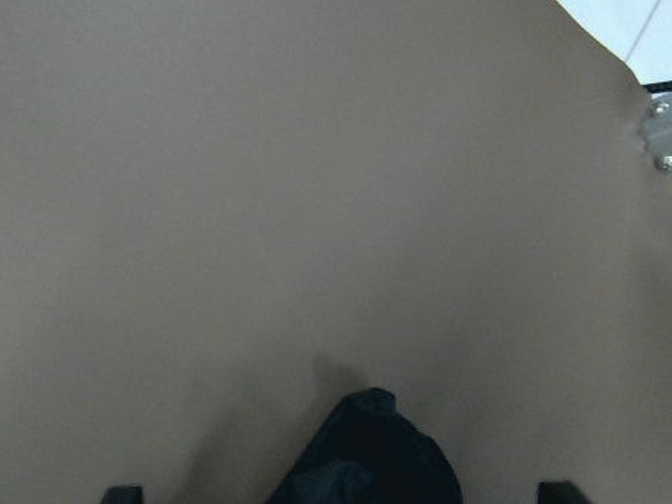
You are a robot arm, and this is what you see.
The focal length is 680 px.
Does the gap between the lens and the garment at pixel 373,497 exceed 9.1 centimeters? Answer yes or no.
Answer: Yes.
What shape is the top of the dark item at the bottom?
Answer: It narrows to a blunt, rounded peak.
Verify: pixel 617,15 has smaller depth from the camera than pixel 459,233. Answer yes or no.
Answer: No.
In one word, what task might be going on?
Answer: Grasping
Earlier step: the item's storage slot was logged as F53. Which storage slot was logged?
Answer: The logged storage slot was F53.
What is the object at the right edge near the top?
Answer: It looks like a silvery metal bracket with screws or bolts.
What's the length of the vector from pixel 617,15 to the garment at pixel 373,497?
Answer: About 38.0 centimeters.
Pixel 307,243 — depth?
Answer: About 25.0 centimeters.
